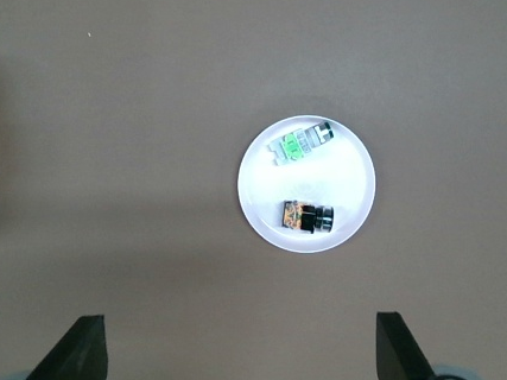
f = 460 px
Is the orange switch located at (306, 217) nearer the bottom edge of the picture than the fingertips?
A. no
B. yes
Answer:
A.
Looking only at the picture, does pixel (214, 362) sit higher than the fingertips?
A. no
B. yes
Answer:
A.
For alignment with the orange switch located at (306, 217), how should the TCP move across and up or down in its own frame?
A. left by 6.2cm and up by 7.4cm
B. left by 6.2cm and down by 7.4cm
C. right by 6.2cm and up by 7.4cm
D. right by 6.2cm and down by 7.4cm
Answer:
D.
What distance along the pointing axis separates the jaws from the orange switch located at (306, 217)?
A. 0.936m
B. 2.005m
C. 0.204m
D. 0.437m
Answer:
D.
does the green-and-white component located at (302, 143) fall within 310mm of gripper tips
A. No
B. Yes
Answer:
A.
